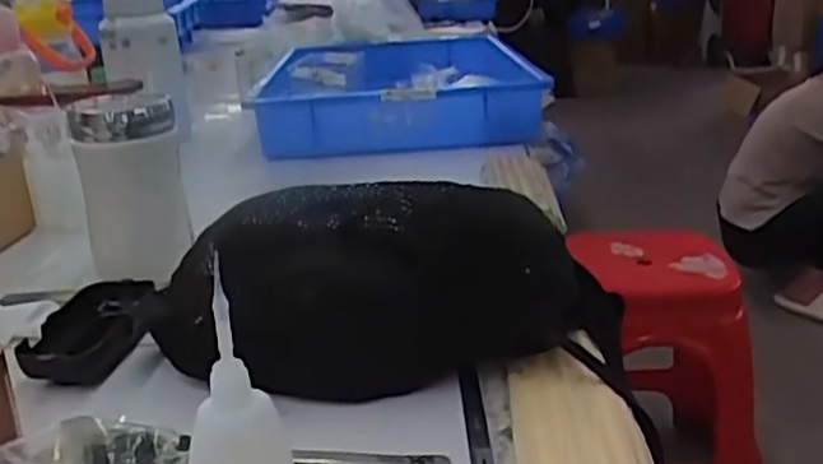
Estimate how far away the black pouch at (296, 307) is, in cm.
49.5
